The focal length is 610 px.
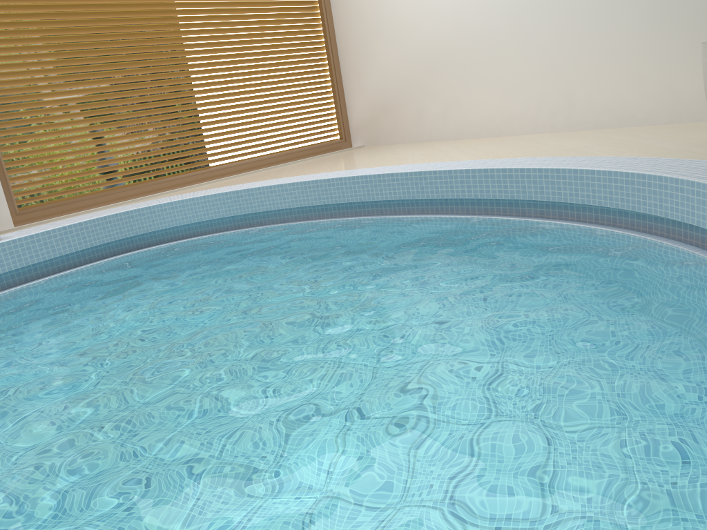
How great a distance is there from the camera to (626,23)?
5.34 m

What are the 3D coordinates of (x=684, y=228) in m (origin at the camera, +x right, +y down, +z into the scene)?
(1.59, -0.18, 2.95)

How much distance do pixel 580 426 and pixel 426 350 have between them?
2.29ft

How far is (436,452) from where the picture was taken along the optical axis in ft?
5.19

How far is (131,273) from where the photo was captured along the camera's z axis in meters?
4.11

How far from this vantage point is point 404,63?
23.5 feet

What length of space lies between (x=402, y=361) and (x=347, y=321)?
20.1 inches

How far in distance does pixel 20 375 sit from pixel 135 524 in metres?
1.42

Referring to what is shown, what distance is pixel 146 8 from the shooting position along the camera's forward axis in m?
6.36

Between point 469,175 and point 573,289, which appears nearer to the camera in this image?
point 573,289

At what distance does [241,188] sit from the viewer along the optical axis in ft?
16.1

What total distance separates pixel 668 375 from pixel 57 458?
1.83 meters

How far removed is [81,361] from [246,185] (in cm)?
270

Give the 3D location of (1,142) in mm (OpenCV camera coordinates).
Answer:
(-3173, -1105, 5523)

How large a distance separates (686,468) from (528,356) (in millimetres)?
693

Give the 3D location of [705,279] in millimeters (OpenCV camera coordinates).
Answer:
(1407, 56, 2443)

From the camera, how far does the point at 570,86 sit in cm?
585

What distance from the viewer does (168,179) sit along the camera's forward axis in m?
6.39

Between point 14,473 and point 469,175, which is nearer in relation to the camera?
point 14,473

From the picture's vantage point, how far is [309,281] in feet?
10.8

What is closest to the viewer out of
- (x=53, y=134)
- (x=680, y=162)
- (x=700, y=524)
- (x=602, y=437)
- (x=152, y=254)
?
(x=700, y=524)

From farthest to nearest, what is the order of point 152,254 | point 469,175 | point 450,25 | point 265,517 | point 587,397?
point 450,25, point 152,254, point 469,175, point 587,397, point 265,517

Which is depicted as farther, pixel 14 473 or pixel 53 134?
pixel 53 134
